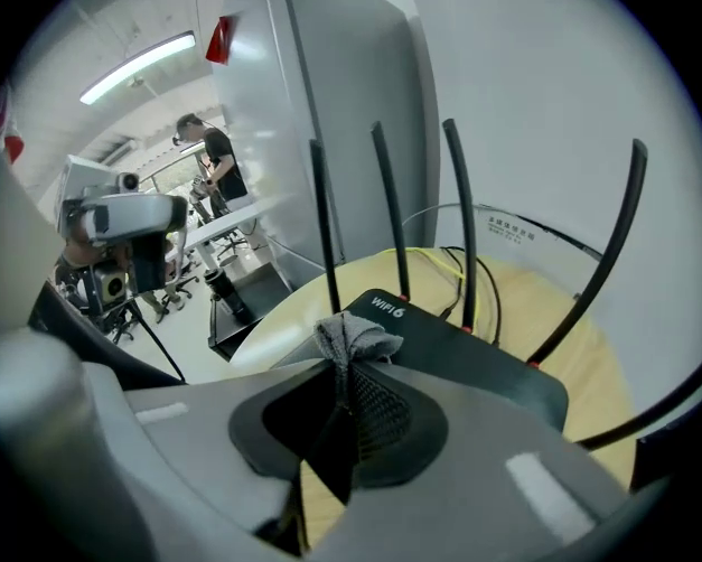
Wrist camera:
[request] Which lies at a shorter distance from the camera: the point at (274, 179) or the black router at pixel (459, 344)?
[reply] the black router at pixel (459, 344)
[request] The black router at pixel (459, 344) and the point at (198, 319): distance? No need to be exact.
[reply] 205 centimeters
[request] What depth would a depth sensor at the camera report for the point at (253, 166)? No need to be exact.
[reply] 40 centimeters
[request] Estimate the distance from the camera to the point at (261, 350). No need to be exact.
[reply] 21 centimeters
[request] Which is at less depth: the point at (409, 184) or the point at (213, 262)?
[reply] the point at (409, 184)
[request] What's nearer the camera in this picture, the point at (267, 185) or the point at (198, 319)?
[reply] the point at (267, 185)
[request] How much distance lies between the point at (261, 350) and the point at (253, 166), point to point? No need to be exact.
[reply] 51 centimeters
